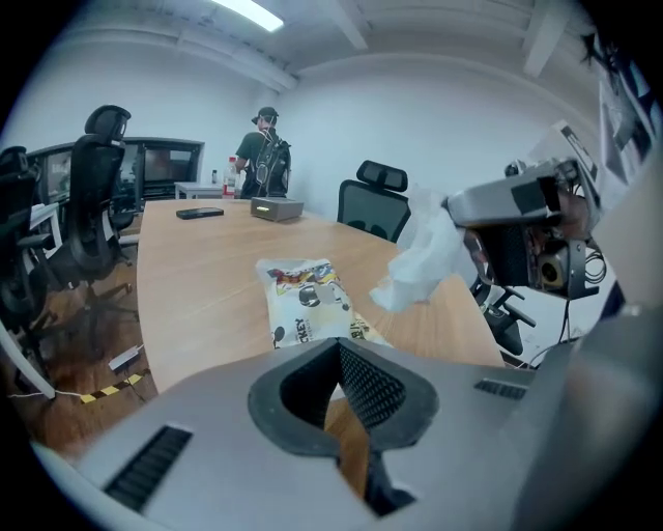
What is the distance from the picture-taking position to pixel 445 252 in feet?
0.313

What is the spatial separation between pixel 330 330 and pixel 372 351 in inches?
2.17

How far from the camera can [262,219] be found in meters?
0.527

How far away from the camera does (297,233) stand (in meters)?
0.464

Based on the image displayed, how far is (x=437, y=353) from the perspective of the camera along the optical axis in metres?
0.163

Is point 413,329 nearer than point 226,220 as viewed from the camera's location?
Yes

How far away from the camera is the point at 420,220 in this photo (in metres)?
0.107

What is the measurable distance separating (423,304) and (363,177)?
3.310 ft

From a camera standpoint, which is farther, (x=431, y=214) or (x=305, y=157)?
(x=305, y=157)

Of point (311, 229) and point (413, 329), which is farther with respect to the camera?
point (311, 229)

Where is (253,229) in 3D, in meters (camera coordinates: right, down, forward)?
(-0.224, -0.095, 0.402)

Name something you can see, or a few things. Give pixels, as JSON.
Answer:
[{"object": "white wet wipe", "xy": [424, 264]}]

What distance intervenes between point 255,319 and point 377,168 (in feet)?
3.861

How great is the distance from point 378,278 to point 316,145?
201.4 centimetres

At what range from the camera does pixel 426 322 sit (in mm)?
219

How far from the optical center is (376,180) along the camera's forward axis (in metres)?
1.002

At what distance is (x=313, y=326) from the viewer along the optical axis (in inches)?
5.15

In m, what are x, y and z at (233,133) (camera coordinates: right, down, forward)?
(-1.597, -2.084, 1.799)
